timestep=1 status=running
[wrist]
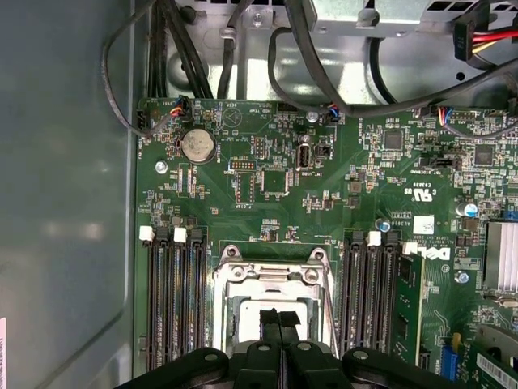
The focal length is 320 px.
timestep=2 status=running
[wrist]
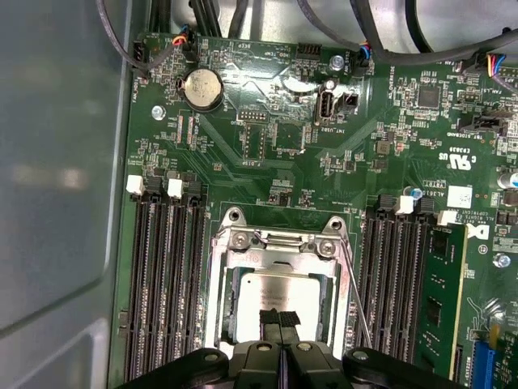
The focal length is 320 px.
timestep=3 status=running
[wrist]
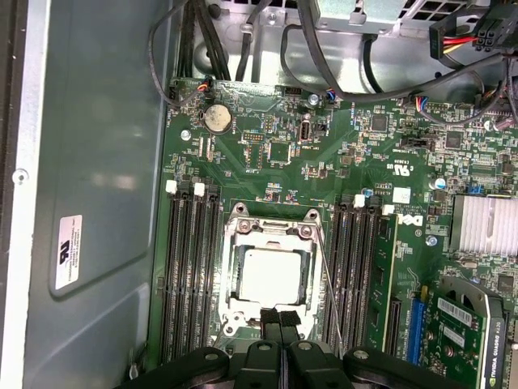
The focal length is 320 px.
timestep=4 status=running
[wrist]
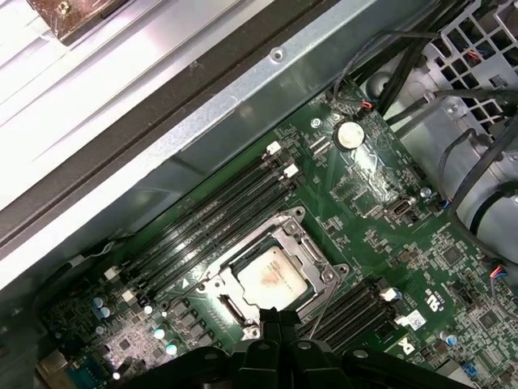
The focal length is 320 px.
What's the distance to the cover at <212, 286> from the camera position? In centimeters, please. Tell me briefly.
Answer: 24.2 centimeters, roughly.
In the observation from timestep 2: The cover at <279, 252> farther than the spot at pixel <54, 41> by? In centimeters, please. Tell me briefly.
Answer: Just about 5.4 centimeters.
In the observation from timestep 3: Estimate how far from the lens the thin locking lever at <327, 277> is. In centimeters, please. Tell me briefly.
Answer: 24.3 centimeters, roughly.
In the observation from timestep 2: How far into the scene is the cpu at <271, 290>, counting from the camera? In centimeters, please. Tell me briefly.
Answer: About 16.8 centimeters.
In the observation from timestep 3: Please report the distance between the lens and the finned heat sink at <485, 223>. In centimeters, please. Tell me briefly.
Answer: It's about 23.5 centimeters away.
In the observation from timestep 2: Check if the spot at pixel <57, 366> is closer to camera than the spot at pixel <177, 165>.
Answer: yes
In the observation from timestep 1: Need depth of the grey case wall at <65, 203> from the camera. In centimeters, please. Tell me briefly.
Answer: The camera is 13.7 centimeters from the grey case wall at <65, 203>.
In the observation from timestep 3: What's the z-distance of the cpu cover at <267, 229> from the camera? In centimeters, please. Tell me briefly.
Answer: Close to 23.9 centimeters.
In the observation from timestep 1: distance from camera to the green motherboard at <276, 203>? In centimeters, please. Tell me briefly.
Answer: Somewhere near 20.4 centimeters.
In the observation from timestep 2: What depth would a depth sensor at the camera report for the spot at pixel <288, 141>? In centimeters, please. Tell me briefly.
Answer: 17.5 centimeters, roughly.
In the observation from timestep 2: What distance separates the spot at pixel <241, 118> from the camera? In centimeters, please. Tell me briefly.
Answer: Roughly 17.5 centimeters from the viewpoint.
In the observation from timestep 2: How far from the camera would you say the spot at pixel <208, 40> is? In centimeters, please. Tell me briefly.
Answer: It's roughly 17.4 centimeters from the lens.
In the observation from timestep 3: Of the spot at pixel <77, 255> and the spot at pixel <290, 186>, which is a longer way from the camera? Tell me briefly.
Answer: Farther: the spot at pixel <290, 186>
